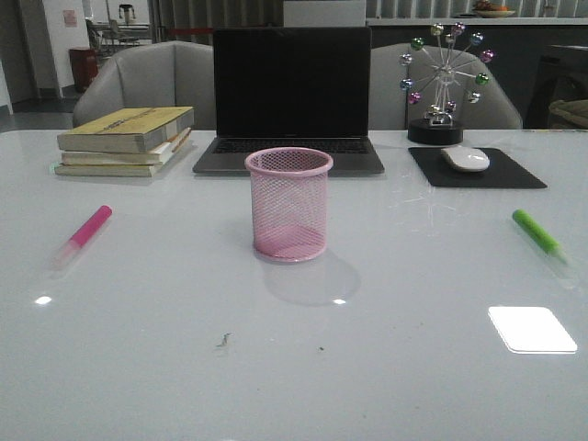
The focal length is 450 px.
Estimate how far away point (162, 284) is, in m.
0.433
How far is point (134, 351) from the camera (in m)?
0.347
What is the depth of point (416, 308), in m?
0.400
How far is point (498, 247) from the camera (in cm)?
49.9
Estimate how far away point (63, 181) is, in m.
0.712
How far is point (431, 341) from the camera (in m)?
0.357
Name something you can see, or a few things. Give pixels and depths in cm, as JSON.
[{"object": "green highlighter pen", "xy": [521, 218], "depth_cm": 52.5}, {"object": "bottom pale book", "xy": [81, 170], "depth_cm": 71.2}, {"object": "top yellow book", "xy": [111, 132], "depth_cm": 70.2}, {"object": "pink highlighter pen", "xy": [64, 260], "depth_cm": 45.6}, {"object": "white computer mouse", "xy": [462, 159], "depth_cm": 70.4}, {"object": "pink mesh pen holder", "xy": [290, 185], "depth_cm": 42.9}]
